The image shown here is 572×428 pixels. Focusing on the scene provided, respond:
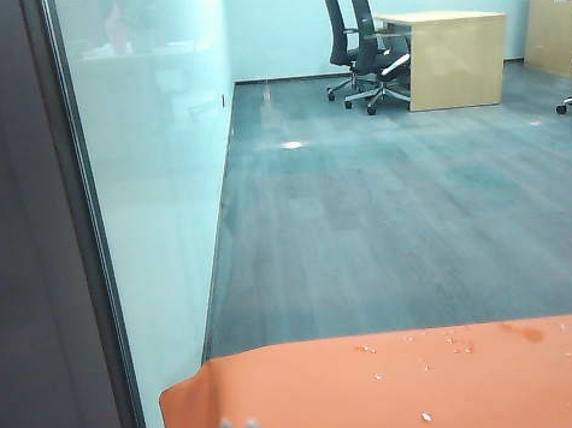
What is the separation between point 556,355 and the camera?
44.9cm

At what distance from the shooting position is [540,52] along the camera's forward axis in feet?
16.065

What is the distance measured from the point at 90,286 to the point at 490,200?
2.402 m

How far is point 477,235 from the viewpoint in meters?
2.247

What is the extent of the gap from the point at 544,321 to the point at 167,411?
34.0 cm

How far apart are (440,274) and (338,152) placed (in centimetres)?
170.5

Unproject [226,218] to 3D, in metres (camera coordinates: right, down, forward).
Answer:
(-0.285, 0.021, 2.633)

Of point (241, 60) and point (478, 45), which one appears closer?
point (478, 45)

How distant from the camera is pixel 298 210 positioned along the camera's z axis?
8.702 feet

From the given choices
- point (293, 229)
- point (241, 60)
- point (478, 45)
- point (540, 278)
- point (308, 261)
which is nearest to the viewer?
point (540, 278)

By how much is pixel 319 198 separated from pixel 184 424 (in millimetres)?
2397

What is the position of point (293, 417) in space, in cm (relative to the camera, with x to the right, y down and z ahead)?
(0.5, 15.2, 40.4)

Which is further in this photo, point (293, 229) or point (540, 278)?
point (293, 229)

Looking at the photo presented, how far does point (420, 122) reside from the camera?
4.099 metres

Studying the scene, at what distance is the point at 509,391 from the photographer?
0.413m

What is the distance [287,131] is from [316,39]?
1.554 meters

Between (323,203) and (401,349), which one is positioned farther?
(323,203)

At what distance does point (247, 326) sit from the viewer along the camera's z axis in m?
1.747

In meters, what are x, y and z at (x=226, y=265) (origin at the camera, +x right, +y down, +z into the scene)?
(-0.234, 0.203, 2.162)

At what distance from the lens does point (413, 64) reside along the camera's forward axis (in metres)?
4.234

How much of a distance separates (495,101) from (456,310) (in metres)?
3.015

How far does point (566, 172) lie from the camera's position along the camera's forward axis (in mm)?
2850

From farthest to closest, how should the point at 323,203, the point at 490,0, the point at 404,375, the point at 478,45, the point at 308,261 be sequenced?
the point at 490,0
the point at 478,45
the point at 323,203
the point at 308,261
the point at 404,375
